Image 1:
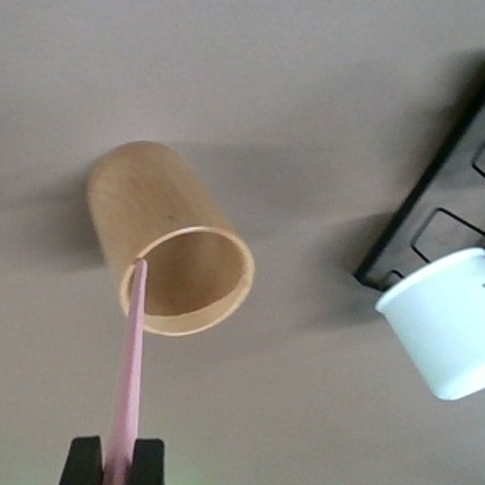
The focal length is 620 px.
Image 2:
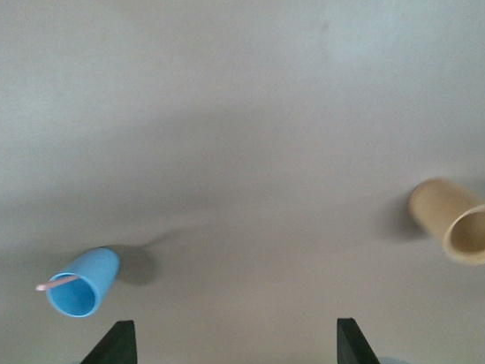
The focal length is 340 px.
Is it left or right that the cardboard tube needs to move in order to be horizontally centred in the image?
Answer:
left
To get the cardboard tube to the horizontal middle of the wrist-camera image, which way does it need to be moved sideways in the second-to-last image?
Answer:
right
